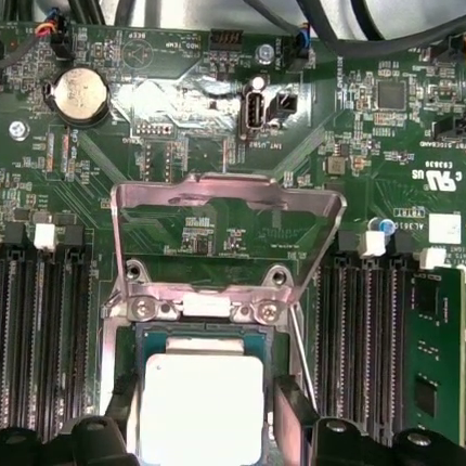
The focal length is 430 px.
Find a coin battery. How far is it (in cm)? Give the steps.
Pixel: (80, 93)
Endpoints: (64, 72), (95, 125)
Size in pixels = √((95 - 64)² + (125 - 72)²) = 61 px
Actual size ≈ 2.3 cm
Depth = focal length × actual size / size in pixels = 430 × 2.3 / 61 = 16.2 cm
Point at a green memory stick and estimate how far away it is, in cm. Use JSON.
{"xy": [438, 348], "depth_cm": 14.4}
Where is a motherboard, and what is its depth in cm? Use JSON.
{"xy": [194, 130], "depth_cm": 16.9}
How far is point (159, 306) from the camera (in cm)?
15.9
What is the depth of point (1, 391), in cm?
15.8
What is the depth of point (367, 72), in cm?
17.3
